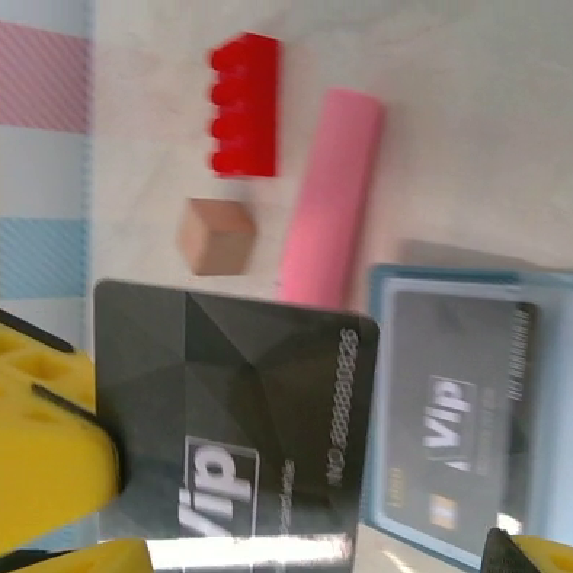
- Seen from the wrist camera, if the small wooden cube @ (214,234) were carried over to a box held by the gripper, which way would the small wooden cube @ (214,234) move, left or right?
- right
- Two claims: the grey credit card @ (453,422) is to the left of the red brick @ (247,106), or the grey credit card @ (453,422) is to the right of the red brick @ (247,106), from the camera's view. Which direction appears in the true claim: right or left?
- right
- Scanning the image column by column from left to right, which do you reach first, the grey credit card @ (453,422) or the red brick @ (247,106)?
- the red brick
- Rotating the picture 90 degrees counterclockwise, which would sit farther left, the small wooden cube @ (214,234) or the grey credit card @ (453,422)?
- the small wooden cube
